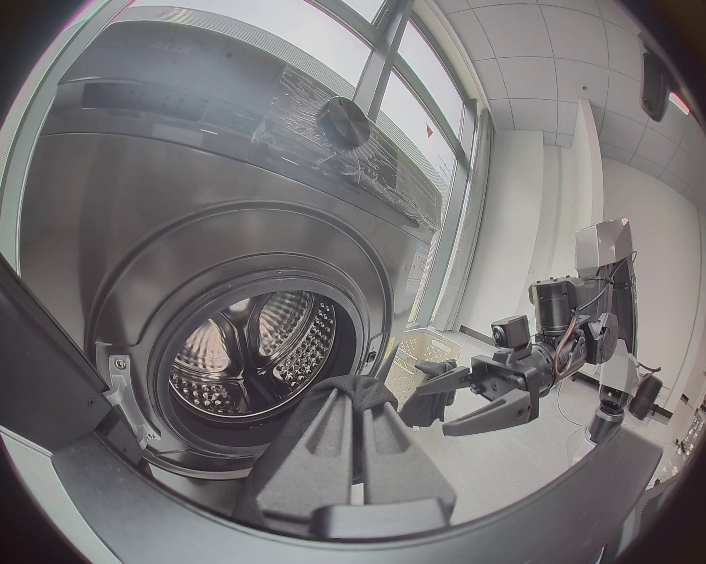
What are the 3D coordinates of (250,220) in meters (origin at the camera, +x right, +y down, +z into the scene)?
(-0.092, -0.056, 0.156)

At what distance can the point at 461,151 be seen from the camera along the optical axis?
1617 millimetres

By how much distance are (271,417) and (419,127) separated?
5.912ft

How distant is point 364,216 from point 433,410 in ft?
2.377

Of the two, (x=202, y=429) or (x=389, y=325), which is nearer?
(x=202, y=429)

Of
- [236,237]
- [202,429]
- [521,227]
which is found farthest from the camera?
[521,227]

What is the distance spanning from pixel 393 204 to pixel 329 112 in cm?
15.2

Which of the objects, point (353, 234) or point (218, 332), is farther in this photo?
point (218, 332)

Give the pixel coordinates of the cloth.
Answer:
(295, 434)

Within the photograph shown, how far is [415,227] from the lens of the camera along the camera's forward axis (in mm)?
325

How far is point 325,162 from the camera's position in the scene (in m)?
0.174

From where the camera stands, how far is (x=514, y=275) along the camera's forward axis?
1764 mm

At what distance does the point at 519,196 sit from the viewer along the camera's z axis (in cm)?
168.0

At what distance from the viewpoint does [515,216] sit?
1.729 metres

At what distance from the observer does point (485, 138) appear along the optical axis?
166.4 cm

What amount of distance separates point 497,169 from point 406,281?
8.750 ft

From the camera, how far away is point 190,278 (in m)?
0.135

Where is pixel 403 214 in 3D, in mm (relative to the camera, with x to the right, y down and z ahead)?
(82, -108, 288)
